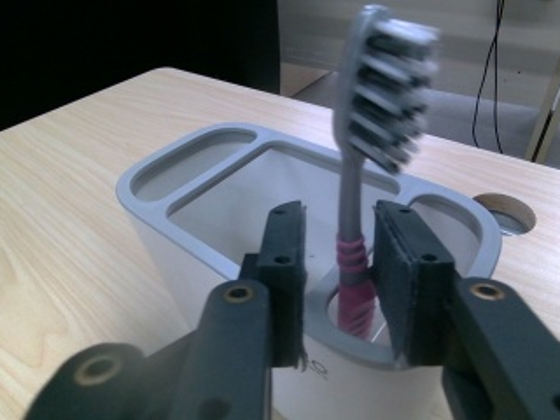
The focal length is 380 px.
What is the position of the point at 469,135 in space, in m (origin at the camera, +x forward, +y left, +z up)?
(1.488, -0.769, 0.302)

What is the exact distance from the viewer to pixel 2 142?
1.578ft

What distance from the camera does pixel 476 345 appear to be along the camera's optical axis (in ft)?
0.191

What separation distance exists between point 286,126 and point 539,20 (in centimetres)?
111.5

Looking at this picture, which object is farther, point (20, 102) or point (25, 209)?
point (20, 102)

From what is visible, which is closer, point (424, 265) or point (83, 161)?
point (424, 265)

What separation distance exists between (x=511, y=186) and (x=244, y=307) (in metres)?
0.317

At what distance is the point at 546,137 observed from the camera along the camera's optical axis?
128.4 cm

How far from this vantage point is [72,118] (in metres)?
0.516

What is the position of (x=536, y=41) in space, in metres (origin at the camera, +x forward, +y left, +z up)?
(1.117, -0.793, 0.524)

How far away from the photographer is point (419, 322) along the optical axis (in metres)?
0.074

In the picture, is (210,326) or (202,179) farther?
(202,179)

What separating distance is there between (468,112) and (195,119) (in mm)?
1341

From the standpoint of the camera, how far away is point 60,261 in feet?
1.003

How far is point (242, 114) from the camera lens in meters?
0.468

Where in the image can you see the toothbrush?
[350,200]

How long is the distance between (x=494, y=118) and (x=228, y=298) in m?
1.587

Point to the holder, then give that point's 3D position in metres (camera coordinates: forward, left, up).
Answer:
(198, 188), at (0.162, 0.034, 0.009)

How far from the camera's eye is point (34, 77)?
3.612 ft
